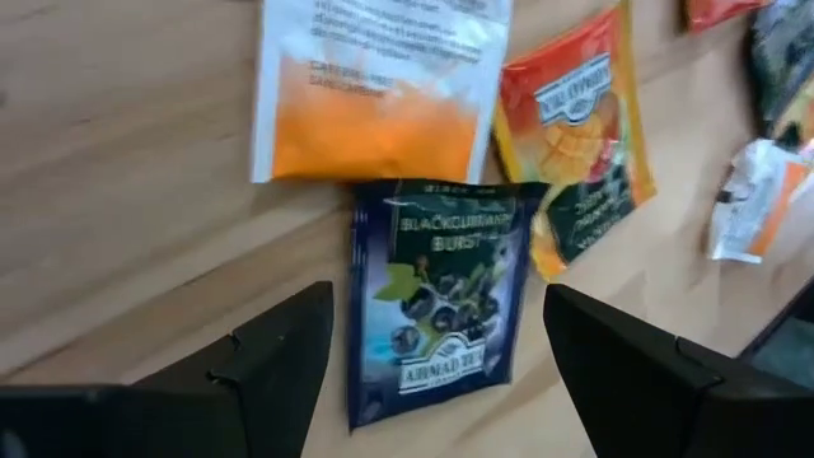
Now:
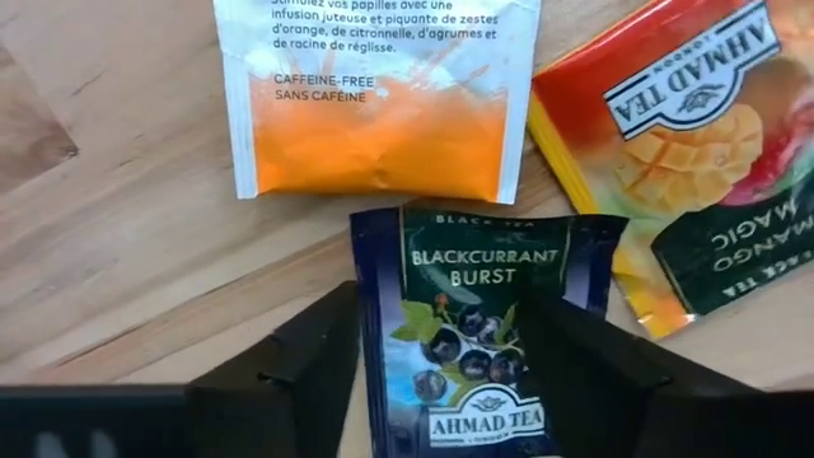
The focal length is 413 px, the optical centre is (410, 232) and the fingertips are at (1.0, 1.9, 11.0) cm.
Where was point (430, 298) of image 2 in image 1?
[413, 260]
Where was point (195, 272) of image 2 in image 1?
[182, 254]
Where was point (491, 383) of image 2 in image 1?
[451, 332]
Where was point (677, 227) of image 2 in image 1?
[561, 196]
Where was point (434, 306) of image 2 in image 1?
[416, 267]
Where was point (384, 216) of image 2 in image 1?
[384, 187]
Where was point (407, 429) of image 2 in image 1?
[379, 382]
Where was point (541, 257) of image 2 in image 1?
[499, 221]
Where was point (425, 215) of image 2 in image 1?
[418, 185]
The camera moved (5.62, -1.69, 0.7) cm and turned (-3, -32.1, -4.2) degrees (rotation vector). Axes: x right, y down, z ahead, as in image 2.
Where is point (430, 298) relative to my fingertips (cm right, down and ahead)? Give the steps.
In image 1: (413, 260)
Lens distortion: small
Corrected for the turn = (413, 260) rotated by (3, 32.1, 4.2) degrees = (671, 251)
Parallax in x = 671 - 430 = 241 px
Pixels from centre = 671 - 410 = 261 px
Depth = (focal length · move right - pixels from centre · move ahead) / parallax = (413 · 5.62 - 261 · 0.7) / 241 = (2321.06 - 182.7) / 241 = 2138.36 / 241 = 8.9 cm
Right of the camera = (x - centre x) · depth / focal length = (430 - 410) · 8.9 / 413 = 0.4 cm
Down from the camera = (y - centre y) · depth / focal length = (298 - 232) · 8.9 / 413 = 1.4 cm
Offset = (right, down, depth) - fingertips = (0.4, 1.4, 8.9) - (1.0, 1.9, 11.0) = (-0.6, -0.5, -2.1) cm
Would closing now pinch that exact spot? maybe
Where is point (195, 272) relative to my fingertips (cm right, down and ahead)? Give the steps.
In image 1: (182, 254)
Lens distortion: small
Corrected for the turn = (182, 254) rotated by (3, 32.1, 4.2) degrees = (433, 224)
Parallax in x = 433 - 195 = 238 px
Pixels from centre = 433 - 410 = 23 px
Depth = (focal length · move right - pixels from centre · move ahead) / parallax = (413 · 5.62 - 23 · 0.7) / 238 = (2321.06 - 16.1) / 238 = 2304.96 / 238 = 9.7 cm
Right of the camera = (x - centre x) · depth / focal length = (195 - 410) · 9.7 / 413 = -5.0 cm
Down from the camera = (y - centre y) · depth / focal length = (272 - 232) · 9.7 / 413 = 0.9 cm
Offset = (right, down, depth) - fingertips = (-5.0, 0.9, 9.7) - (1.0, 1.9, 11.0) = (-6.0, -1.0, -1.3) cm
Would closing now pinch that exact spot? no
